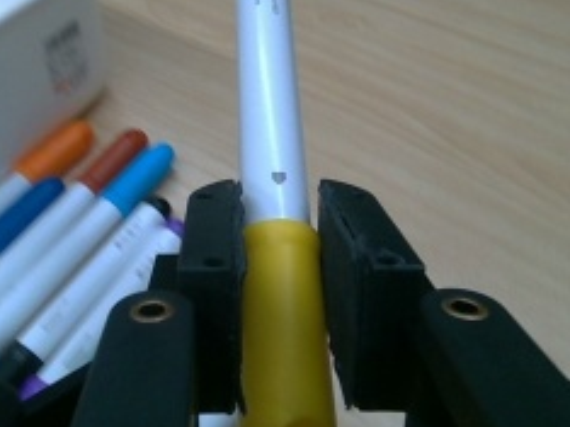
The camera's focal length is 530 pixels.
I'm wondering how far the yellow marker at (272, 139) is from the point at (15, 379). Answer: Approximately 5.8 inches
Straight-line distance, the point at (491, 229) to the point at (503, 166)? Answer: Approximately 1.8 inches
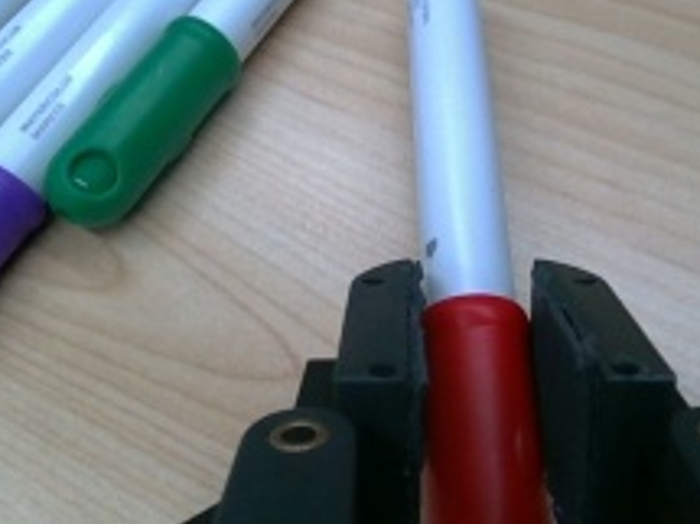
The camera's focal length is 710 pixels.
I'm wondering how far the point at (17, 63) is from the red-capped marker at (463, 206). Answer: Approximately 3.9 inches
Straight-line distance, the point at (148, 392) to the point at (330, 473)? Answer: Approximately 3.0 inches
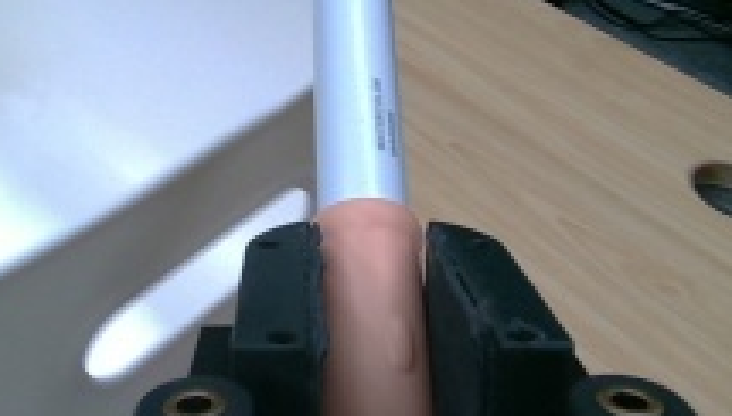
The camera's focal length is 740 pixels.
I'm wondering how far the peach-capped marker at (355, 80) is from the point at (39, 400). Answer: Approximately 4.7 inches
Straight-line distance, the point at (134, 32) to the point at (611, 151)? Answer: Approximately 10.6 inches
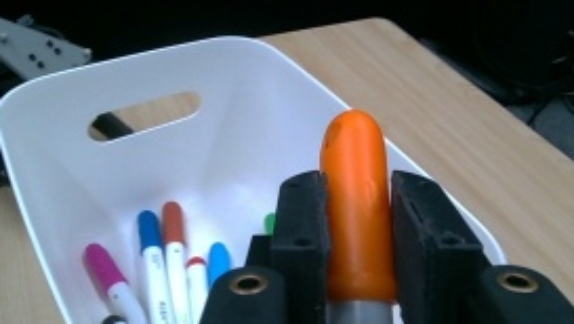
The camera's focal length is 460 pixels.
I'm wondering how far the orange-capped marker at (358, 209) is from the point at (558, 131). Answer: Approximately 73.7 inches
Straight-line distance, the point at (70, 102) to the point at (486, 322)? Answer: Approximately 11.7 inches
